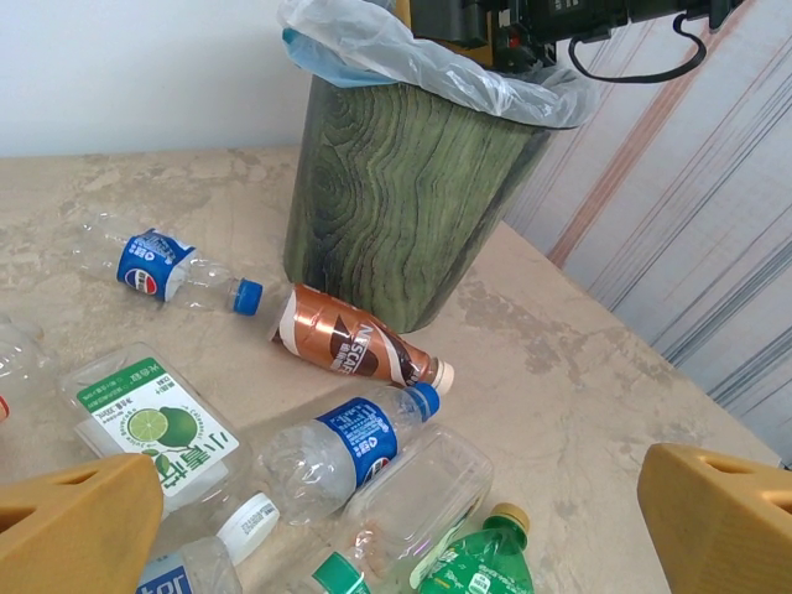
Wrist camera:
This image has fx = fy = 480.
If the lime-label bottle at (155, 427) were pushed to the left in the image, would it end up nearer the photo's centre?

no

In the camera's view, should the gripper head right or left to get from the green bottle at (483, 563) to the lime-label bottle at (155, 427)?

left

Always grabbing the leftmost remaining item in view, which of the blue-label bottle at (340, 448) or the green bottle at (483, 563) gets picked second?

the green bottle

